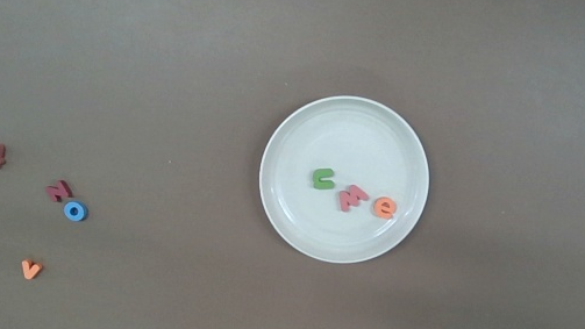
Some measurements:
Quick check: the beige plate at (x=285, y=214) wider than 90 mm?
yes
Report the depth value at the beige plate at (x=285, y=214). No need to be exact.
~552 mm
